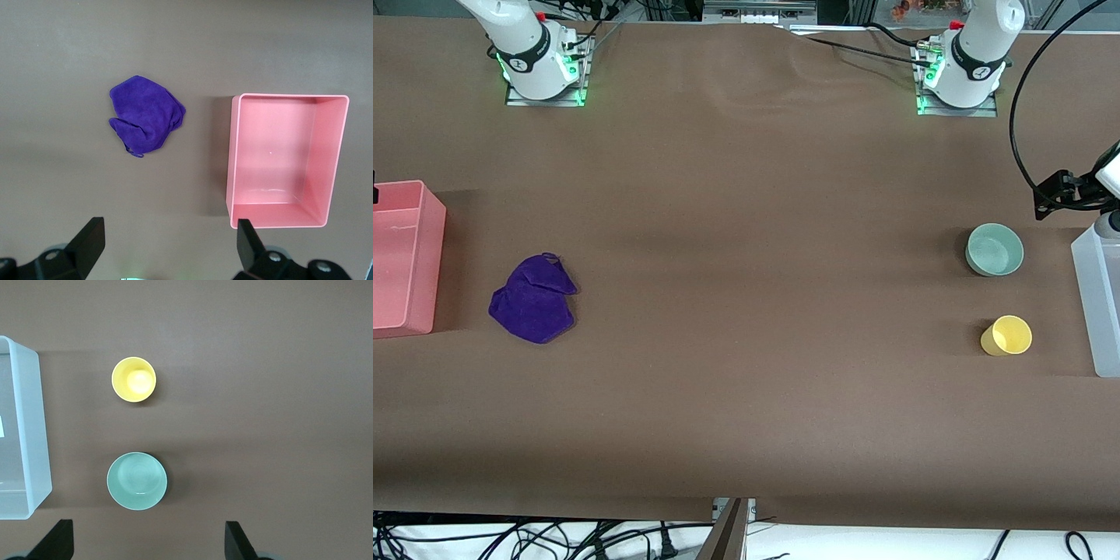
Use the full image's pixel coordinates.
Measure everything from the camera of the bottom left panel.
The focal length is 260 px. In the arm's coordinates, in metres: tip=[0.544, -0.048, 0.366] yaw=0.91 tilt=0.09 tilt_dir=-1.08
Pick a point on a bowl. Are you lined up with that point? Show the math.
Bowl: pixel (137, 481)
Spot straight below the gripper: (168, 426)
Error right in the image ~ -0.070 m
Error up in the image ~ -0.122 m
Image right, in the arm's axes = (cos(yaw), sin(yaw)) = (cos(0.91), sin(0.91)) = (0.614, 0.790)
Image up, in the arm's axes = (-sin(yaw), cos(yaw)) = (-0.790, 0.614)
Move = error right * image right + error up * image up = -0.070 * (0.614, 0.790) + (-0.122) * (-0.790, 0.614) = (0.053, -0.130) m
New position = tip + move = (0.544, -0.048) + (0.053, -0.130) = (0.597, -0.178) m
Distance to move = sqrt(0.053**2 + (-0.130)**2) = 0.140 m
Lined up (within 0.02 m)? 0.140 >= 0.02, so no
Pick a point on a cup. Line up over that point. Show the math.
Cup: pixel (134, 379)
Spot straight below the gripper: (168, 426)
Error right in the image ~ -0.068 m
Error up in the image ~ 0.098 m
Image right, in the arm's axes = (cos(yaw), sin(yaw)) = (cos(0.91), sin(0.91)) = (0.614, 0.790)
Image up, in the arm's axes = (-sin(yaw), cos(yaw)) = (-0.790, 0.614)
Move = error right * image right + error up * image up = -0.068 * (0.614, 0.790) + 0.098 * (-0.790, 0.614) = (-0.119, 0.006) m
New position = tip + move = (0.544, -0.048) + (-0.119, 0.006) = (0.425, -0.042) m
Distance to move = sqrt((-0.119)**2 + 0.006**2) = 0.119 m
Lined up already (within 0.02 m)? 0.119 >= 0.02, so no
